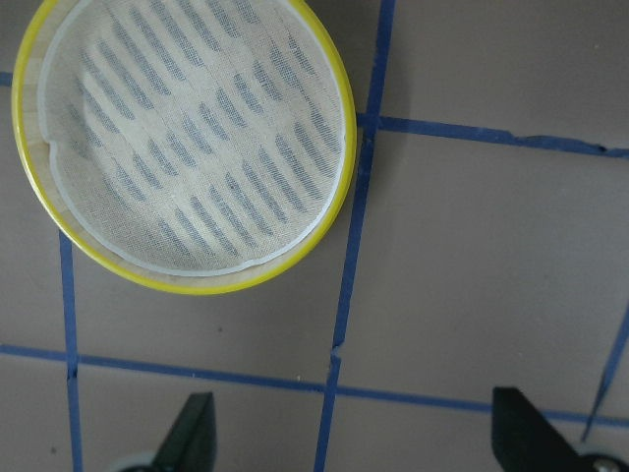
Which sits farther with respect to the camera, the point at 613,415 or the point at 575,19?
the point at 613,415

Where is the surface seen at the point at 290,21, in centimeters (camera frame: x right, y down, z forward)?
(-1.7, -13.9, 29.6)

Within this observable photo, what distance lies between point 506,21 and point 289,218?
0.674ft

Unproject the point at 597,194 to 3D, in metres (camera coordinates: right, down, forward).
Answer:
(0.216, -0.032, 0.351)

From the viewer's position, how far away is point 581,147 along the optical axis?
341 mm

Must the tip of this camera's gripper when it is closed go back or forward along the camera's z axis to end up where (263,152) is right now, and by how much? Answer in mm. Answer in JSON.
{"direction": "forward", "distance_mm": 168}

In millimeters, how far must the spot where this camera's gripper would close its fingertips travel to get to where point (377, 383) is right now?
269

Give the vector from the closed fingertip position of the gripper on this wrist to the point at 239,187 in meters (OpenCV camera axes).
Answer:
(-0.069, -0.094, 0.177)

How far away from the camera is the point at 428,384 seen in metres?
0.413

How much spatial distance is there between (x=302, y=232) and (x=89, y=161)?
6.48 inches

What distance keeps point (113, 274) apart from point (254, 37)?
229mm

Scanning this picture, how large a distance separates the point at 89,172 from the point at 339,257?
0.201 m

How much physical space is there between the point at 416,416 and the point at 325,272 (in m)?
0.166

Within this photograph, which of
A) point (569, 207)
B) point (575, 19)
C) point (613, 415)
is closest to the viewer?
point (575, 19)

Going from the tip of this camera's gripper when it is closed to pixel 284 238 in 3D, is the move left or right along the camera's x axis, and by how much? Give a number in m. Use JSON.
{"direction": "left", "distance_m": 0.036}

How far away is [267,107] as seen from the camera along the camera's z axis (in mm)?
318

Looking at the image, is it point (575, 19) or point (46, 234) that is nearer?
point (575, 19)

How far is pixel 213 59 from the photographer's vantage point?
0.310 m

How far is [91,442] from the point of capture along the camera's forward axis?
450 mm

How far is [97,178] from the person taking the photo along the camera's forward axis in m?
0.340

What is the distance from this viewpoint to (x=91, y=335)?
16.18 inches

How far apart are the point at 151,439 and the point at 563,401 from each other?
389mm

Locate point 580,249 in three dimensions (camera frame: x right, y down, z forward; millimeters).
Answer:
(212, 11, 366)

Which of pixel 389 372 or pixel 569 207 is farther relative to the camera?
pixel 389 372

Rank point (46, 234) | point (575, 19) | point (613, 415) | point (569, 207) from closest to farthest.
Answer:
point (575, 19), point (569, 207), point (46, 234), point (613, 415)

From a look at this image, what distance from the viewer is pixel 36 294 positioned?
1.313 ft

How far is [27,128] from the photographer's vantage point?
12.08 inches
